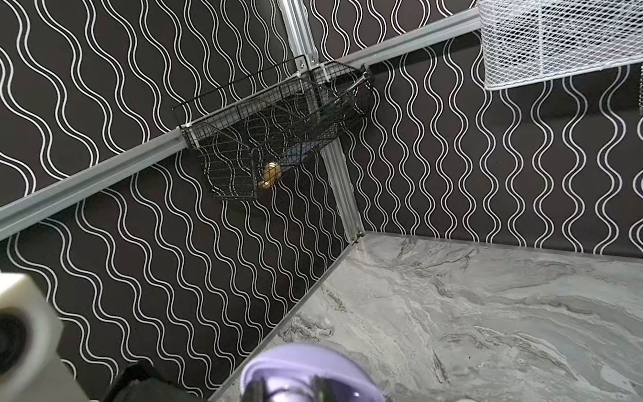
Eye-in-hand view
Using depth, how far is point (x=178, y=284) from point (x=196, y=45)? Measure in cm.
39.1
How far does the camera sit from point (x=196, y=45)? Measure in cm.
54.9
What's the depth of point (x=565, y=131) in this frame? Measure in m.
0.567
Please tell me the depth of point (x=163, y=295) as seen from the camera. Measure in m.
0.507
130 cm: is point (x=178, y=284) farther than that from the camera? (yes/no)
No.
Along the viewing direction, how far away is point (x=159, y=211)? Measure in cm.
50.0
